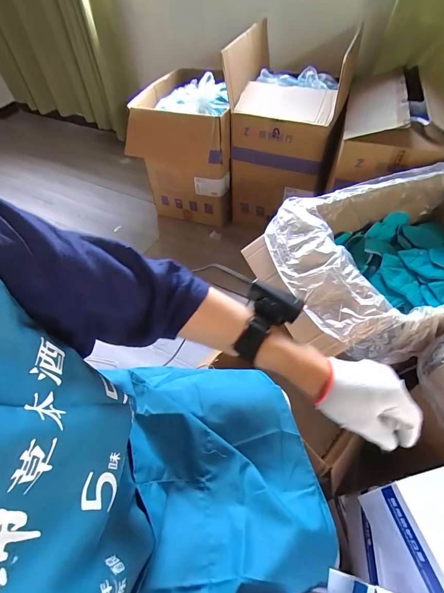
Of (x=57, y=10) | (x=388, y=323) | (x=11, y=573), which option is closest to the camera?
(x=11, y=573)

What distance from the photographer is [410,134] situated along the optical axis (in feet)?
3.388

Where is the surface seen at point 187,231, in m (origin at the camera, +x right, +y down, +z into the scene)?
(-0.190, -0.357, 1.683)

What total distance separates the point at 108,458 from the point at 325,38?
2262mm

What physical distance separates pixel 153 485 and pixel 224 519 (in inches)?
5.13

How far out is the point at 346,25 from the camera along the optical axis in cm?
151.0

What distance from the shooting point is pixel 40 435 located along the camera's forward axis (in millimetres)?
207

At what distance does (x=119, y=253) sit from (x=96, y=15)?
1796 millimetres

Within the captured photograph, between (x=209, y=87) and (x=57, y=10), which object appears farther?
(x=57, y=10)

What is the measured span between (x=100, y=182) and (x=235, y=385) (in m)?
1.730

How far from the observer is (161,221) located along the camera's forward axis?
1699mm

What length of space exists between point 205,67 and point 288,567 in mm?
1765

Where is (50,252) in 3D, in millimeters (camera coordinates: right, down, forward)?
(-142, -37, 252)

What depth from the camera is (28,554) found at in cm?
20.3

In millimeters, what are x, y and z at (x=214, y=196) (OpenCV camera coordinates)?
(-36, -490, 1506)

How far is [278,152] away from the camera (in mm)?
1307

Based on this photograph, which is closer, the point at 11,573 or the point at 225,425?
the point at 11,573

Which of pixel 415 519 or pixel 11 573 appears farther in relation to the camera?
pixel 415 519

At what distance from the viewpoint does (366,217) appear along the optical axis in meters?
0.962

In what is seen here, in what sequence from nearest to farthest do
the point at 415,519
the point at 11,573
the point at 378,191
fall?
the point at 11,573 < the point at 415,519 < the point at 378,191

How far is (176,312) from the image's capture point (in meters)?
0.374

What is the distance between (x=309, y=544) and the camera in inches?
18.00

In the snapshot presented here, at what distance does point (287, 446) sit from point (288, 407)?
0.228ft
